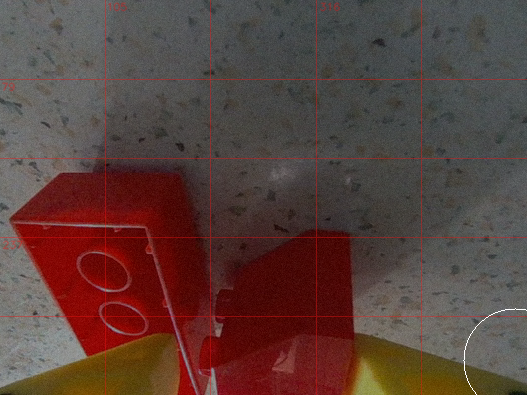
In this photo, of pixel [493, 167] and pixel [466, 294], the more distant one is pixel [466, 294].
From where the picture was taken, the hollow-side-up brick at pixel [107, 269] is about 0.089 metres away.
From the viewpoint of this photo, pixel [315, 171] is 0.089 metres away.
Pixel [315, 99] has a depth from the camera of 0.080 metres.
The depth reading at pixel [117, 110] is 0.087 metres.
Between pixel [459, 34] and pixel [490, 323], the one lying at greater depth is pixel [490, 323].
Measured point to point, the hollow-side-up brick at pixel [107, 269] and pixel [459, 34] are 0.086 metres apart.
